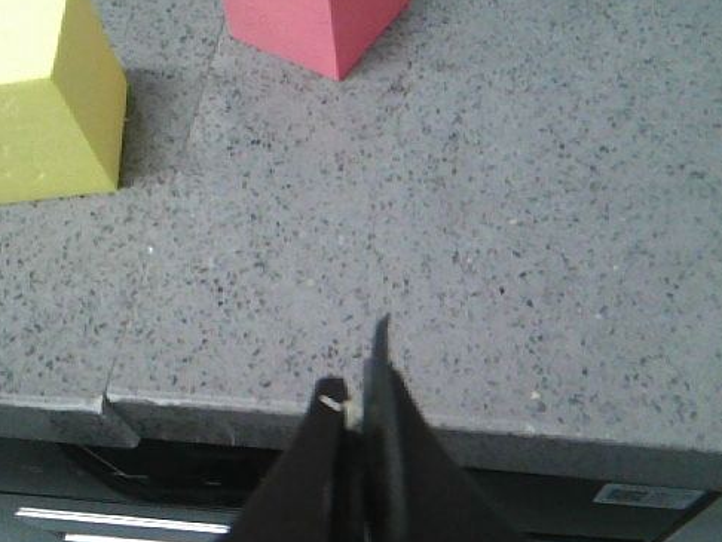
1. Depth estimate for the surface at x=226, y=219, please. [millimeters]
Maybe 275 millimeters.
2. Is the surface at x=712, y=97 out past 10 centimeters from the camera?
yep
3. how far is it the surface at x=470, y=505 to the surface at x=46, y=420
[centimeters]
Roughly 21.1 centimeters.
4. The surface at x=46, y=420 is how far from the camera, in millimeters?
251 millimeters from the camera.
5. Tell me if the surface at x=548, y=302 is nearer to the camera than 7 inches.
nope
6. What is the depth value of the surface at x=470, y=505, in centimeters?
Its depth is about 7.8 centimeters.
